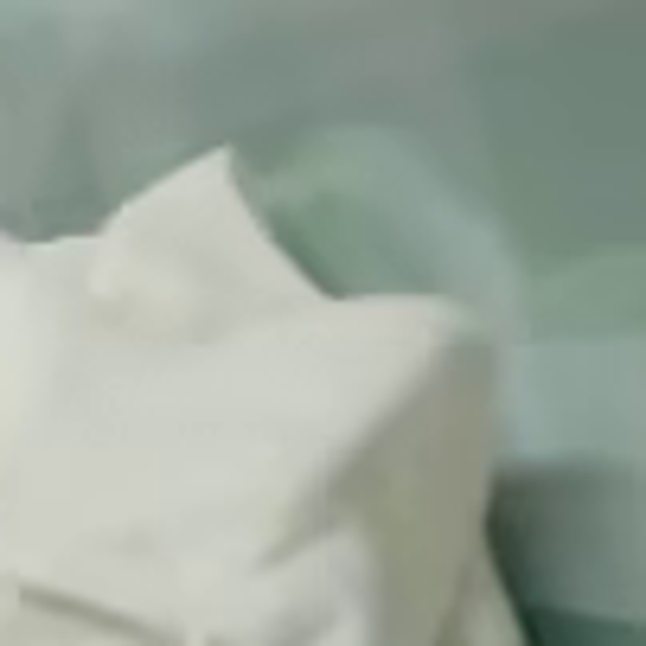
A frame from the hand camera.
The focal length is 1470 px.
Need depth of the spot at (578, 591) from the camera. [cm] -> 21.5cm
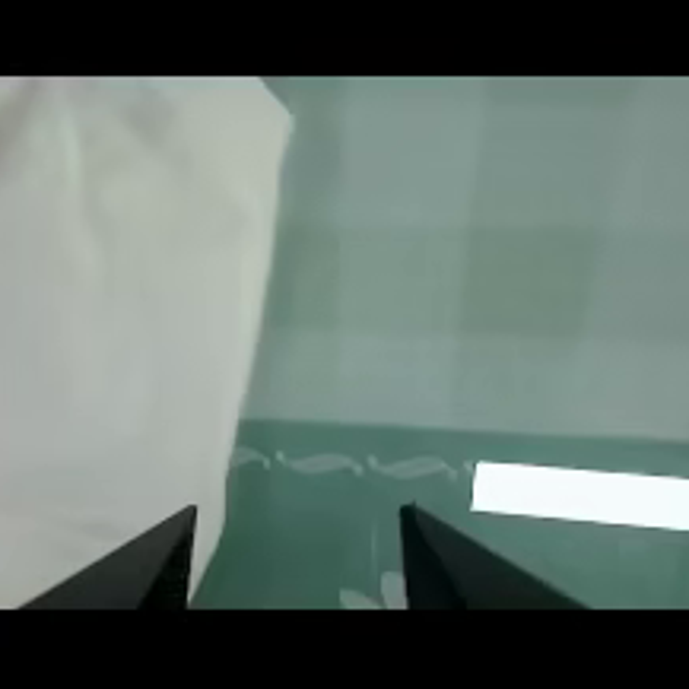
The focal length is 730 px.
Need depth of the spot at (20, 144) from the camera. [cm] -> 24.2cm
